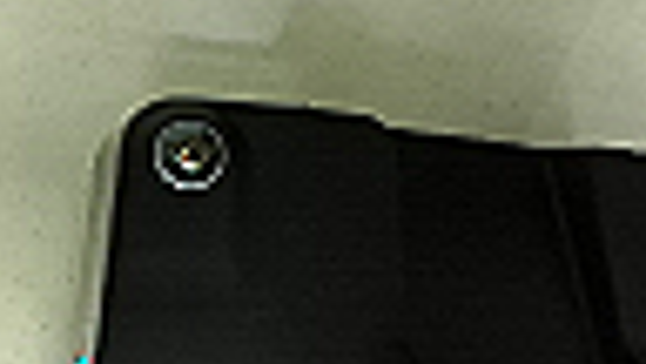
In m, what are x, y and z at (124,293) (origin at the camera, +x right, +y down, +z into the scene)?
(-0.140, 0.078, 0.425)

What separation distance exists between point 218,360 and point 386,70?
551mm

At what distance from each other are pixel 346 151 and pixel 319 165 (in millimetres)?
26

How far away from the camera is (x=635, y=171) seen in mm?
585

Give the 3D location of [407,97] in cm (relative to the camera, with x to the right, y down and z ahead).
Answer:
(11.8, -11.9, 87.0)

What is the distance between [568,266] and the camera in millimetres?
565

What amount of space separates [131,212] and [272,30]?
46.1cm

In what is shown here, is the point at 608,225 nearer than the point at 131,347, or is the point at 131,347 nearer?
the point at 131,347

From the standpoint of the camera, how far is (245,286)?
0.45m

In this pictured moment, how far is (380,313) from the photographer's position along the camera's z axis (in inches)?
18.15

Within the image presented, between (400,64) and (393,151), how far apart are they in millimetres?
398

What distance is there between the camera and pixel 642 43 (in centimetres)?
103.0

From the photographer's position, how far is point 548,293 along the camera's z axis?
0.55 meters

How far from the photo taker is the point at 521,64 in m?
0.95

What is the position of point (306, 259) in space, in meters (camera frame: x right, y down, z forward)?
(-0.013, 0.059, 0.463)

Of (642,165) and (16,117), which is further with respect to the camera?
(16,117)

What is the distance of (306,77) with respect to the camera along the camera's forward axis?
830mm

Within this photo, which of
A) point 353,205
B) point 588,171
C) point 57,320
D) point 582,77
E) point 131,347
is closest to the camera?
point 131,347

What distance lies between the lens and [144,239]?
43.7cm

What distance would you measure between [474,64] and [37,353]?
0.70m

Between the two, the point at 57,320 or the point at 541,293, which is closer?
the point at 541,293

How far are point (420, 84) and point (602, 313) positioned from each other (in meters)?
0.44

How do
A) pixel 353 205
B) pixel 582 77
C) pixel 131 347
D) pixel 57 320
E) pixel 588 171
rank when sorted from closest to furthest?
pixel 131 347
pixel 353 205
pixel 588 171
pixel 57 320
pixel 582 77
